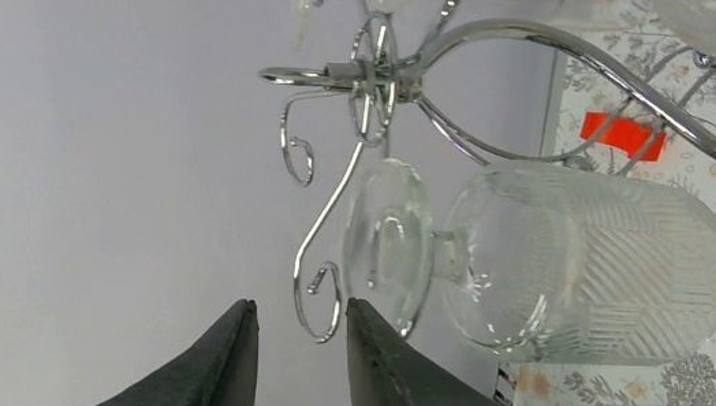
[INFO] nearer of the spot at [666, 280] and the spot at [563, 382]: spot at [666, 280]
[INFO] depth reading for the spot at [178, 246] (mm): 659
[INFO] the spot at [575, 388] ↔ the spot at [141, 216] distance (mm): 494
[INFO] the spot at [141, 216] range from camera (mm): 640
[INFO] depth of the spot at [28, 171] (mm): 595
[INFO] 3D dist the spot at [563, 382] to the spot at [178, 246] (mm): 443
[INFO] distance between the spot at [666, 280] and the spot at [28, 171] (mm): 604
